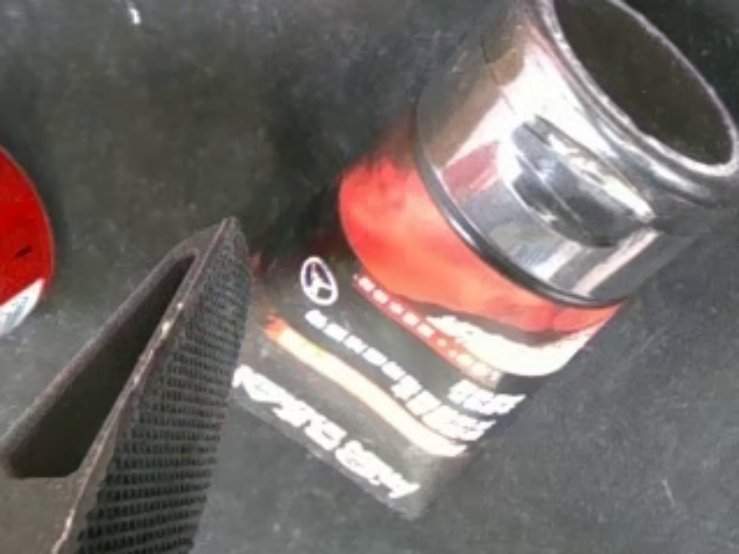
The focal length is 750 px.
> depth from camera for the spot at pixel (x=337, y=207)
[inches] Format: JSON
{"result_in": 5.1}
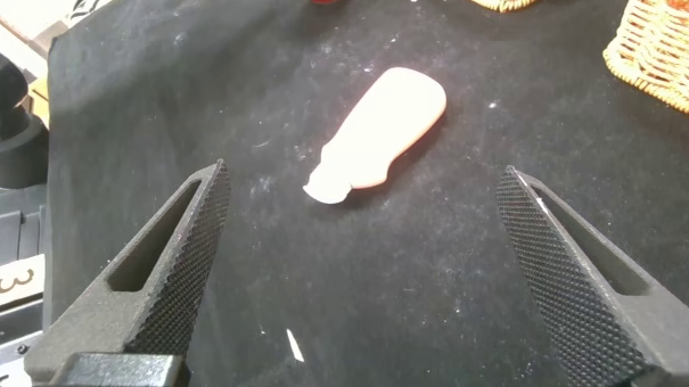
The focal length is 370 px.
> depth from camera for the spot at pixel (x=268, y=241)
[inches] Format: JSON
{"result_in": 10.7}
